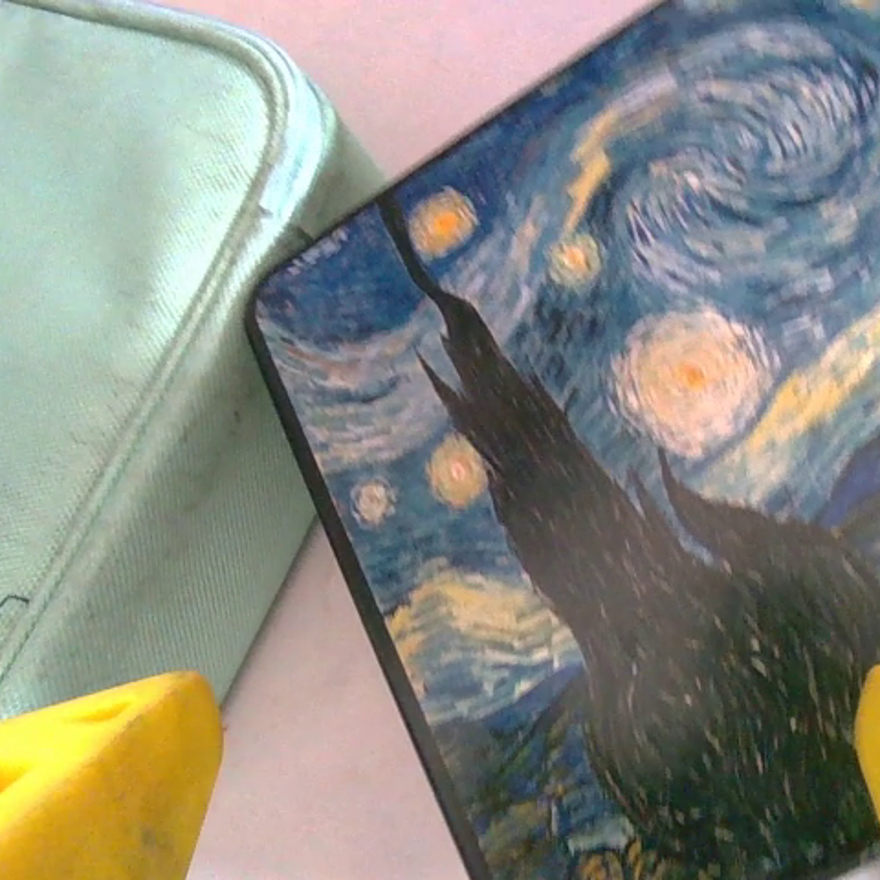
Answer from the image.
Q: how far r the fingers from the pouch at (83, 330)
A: 7.1 in from the fingertips.
